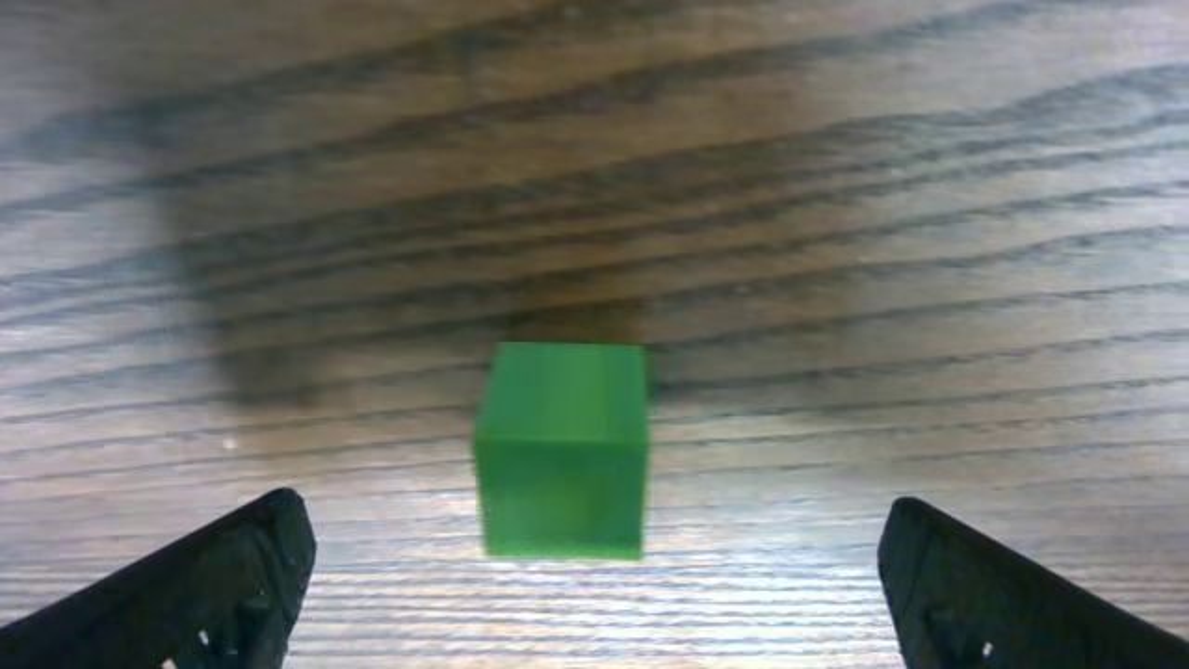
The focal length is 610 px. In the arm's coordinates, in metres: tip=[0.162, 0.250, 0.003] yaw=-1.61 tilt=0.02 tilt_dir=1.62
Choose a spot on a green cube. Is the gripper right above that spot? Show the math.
Green cube: at (563, 448)
Spot straight below the gripper: (593, 527)
Offset right in the picture ≈ -0.004 m
Offset up in the picture ≈ 0.019 m
Picture right, in the arm's axes = (cos(yaw), sin(yaw)) = (cos(-1.61), sin(-1.61)) = (-0.039, -0.999)
Picture up, in the arm's axes = (-sin(yaw), cos(yaw)) = (0.999, -0.039)
Move = offset right * picture right + offset up * picture up = -0.004 * (-0.039, -0.999) + 0.019 * (0.999, -0.039) = (0.019, 0.003) m
Goal = tip + move = (0.162, 0.250) + (0.019, 0.003) = (0.181, 0.253) m
Length of the move = sqrt(0.019^2 + 0.003^2) = 0.019 m
Lined up (within 0.02 m)? 0.019 < 0.02, so yes
